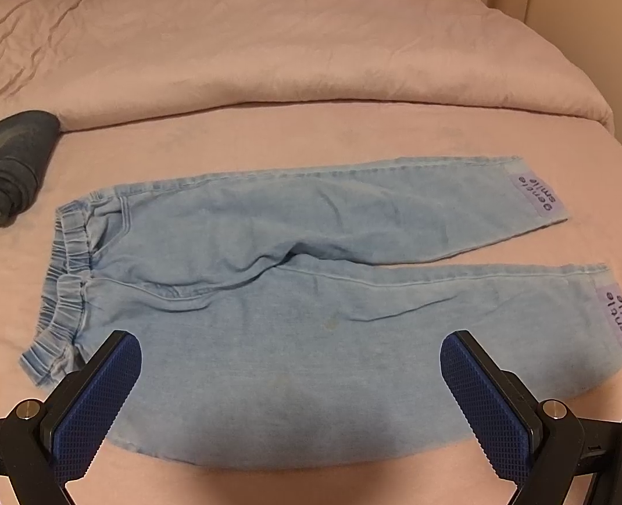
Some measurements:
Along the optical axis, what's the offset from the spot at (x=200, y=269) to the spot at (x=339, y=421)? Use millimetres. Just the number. -76
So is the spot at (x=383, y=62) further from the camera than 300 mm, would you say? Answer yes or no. yes
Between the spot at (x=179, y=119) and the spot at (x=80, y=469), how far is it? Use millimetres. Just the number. 549
